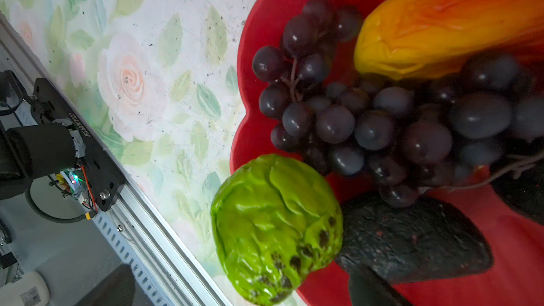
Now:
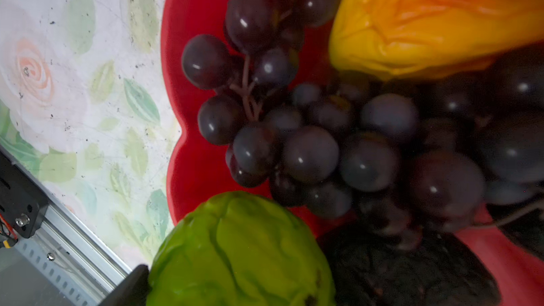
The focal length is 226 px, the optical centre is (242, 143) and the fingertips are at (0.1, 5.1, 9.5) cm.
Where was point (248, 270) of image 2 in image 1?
[292, 198]
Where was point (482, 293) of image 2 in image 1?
[471, 249]
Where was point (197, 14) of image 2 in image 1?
[263, 33]
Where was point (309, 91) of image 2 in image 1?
[338, 86]
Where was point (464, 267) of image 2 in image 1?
[458, 228]
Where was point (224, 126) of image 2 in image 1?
[277, 104]
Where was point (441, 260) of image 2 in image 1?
[436, 219]
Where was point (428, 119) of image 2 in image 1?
[423, 104]
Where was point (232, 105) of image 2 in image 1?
[283, 91]
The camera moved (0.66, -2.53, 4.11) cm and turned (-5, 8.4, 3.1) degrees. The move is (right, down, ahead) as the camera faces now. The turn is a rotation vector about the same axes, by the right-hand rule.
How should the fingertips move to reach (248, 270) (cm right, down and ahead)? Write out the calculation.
Match in image 1: (292, 198)
Lens distortion: small
Without the rotation = (292, 198) rotated by (5, -8.4, -3.1) degrees = (260, 175)
Parallax in y = 175 - 270 = -95 px
Pixels from centre = 175 - 143 = 32 px
Depth = (focal length × move down - pixels from centre × move ahead) / parallax = (226 × (-2.53) - 32 × 4.11) / (-95) = (-571.78 - 131.52) / (-95) = -703.3 / (-95) = 7.4 cm
Right of the camera ≈ 0.2 cm
Down from the camera ≈ 3.9 cm
From the fingertips = (right, down, depth) - fingertips = (0.2, 3.9, 7.4) - (0.1, 5.1, 9.5) = (0.1, -1.2, -2.1) cm
If I closed now, would that point be between the fingertips? no
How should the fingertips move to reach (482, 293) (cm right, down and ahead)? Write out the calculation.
Match in image 1: (471, 249)
Lens distortion: small
Without the rotation = (471, 249) rotated by (5, -8.4, -3.1) degrees = (411, 205)
Parallax in y = 205 - 293 = -88 px
Pixels from centre = 205 - 143 = 62 px
Depth = (focal length × move down - pixels from centre × move ahead) / parallax = (226 × (-2.53) - 62 × 4.11) / (-88) = (-571.78 - 254.82) / (-88) = -826.6 / (-88) = 9.4 cm
Right of the camera ≈ 10.0 cm
Down from the camera ≈ 5.8 cm
From the fingertips = (right, down, depth) - fingertips = (10.0, 5.8, 9.4) - (0.1, 5.1, 9.5) = (9.9, 0.7, -0.1) cm
If I closed now, would that point be between the fingertips? no
